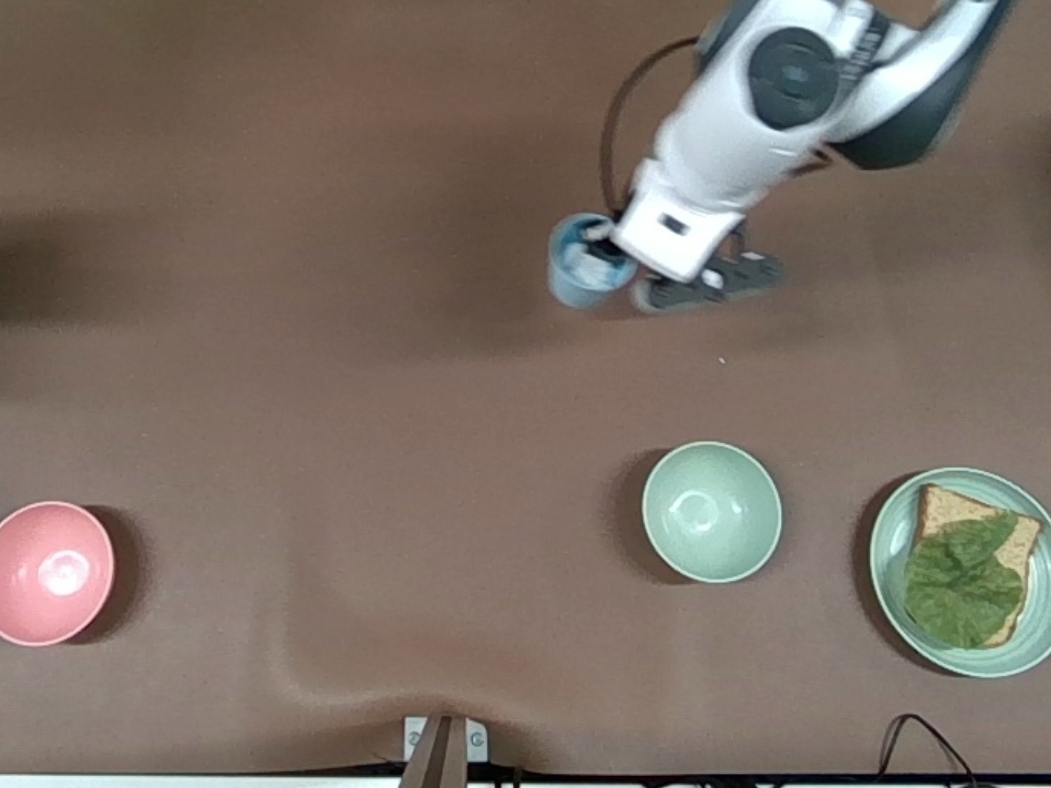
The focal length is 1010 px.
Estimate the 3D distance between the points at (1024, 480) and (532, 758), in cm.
56.8
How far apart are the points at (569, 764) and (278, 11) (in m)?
0.89
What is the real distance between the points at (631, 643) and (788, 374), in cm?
32.2
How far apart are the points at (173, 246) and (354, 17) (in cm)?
35.3
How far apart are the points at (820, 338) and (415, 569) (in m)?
0.49
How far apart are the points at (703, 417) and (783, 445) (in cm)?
8.4
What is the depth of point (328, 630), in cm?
99.3
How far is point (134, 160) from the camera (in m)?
1.18
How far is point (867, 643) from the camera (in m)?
0.98
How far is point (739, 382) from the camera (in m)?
1.07
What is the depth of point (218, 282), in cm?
112.2
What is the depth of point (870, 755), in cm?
94.3
